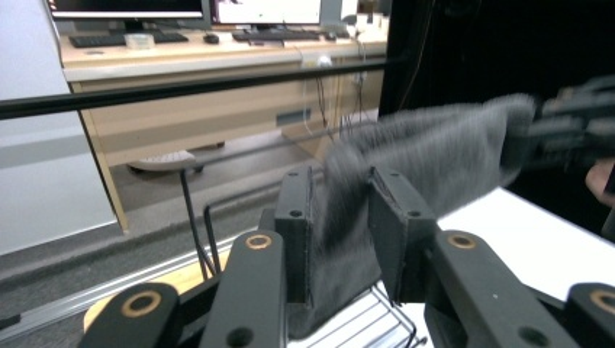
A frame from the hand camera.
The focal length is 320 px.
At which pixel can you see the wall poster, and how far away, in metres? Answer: not in the image
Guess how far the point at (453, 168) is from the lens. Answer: approx. 0.15 metres
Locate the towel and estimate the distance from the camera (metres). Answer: (434, 155), 0.14 metres
